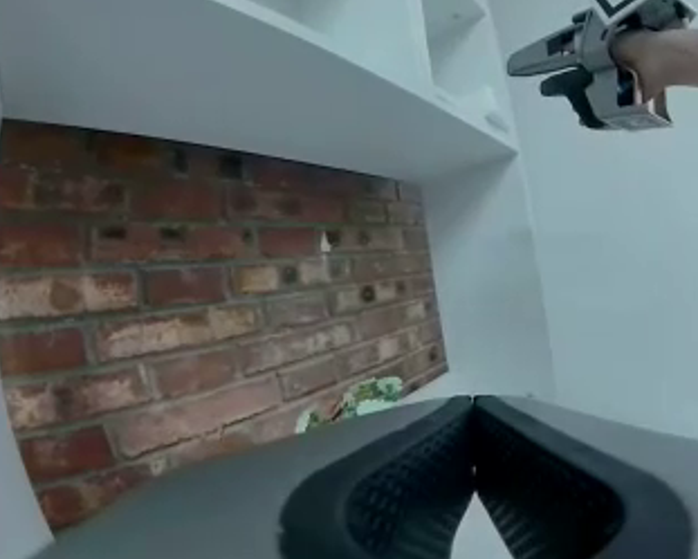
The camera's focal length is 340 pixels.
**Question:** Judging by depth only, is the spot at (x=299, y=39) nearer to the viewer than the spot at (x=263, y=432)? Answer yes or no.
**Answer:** Yes

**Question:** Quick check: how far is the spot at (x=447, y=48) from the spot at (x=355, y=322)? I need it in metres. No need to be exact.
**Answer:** 0.61 m

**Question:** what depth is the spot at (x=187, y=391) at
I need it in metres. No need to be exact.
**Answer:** 0.47 m

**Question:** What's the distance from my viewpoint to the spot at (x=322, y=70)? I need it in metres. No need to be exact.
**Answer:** 0.29 m

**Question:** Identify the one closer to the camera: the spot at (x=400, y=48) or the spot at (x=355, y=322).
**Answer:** The spot at (x=400, y=48)

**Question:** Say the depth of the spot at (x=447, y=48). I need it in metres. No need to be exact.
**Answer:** 0.61 m

